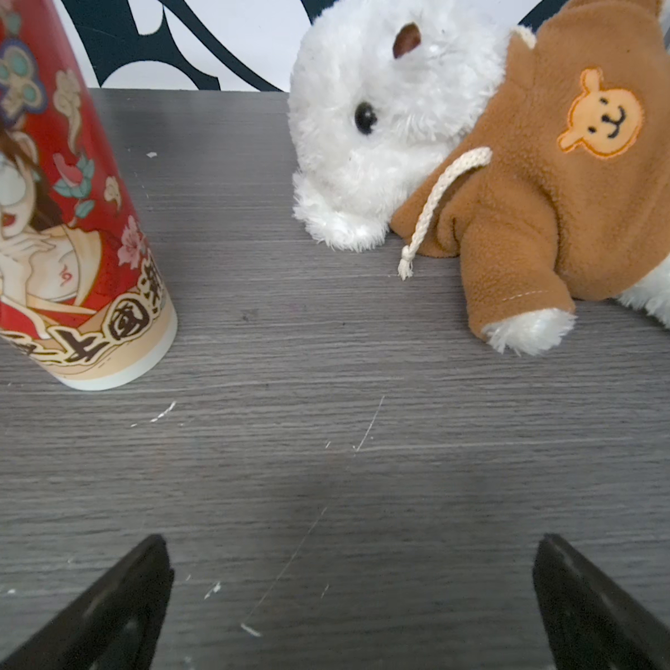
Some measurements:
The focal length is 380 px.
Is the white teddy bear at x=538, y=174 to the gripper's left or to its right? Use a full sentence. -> The white teddy bear at x=538, y=174 is positioned to the gripper's right.
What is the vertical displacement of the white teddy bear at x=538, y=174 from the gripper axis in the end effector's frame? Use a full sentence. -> From the hand camera's perspective, the white teddy bear at x=538, y=174 is offset from the gripper centerline by 0.074m up.
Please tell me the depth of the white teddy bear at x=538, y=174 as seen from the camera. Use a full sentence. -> From the lens, the white teddy bear at x=538, y=174 is about 0.168m away.
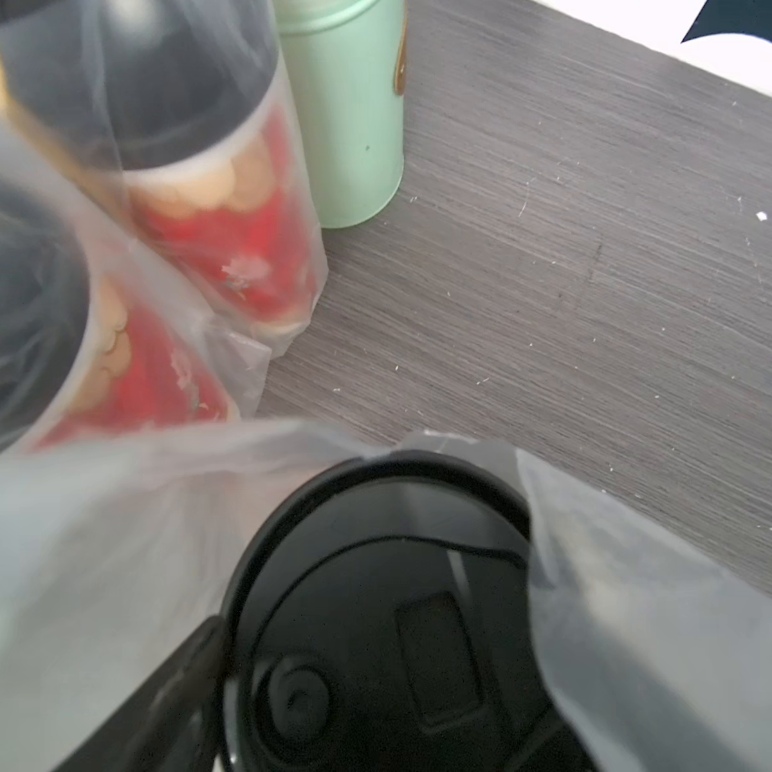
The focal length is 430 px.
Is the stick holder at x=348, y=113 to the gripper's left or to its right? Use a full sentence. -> The stick holder at x=348, y=113 is positioned to the gripper's left.
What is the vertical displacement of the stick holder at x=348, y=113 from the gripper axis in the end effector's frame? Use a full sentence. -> From the hand camera's perspective, the stick holder at x=348, y=113 is offset from the gripper centerline by 0.108m up.
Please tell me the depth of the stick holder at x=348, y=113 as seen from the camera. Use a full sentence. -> From the lens, the stick holder at x=348, y=113 is about 0.230m away.
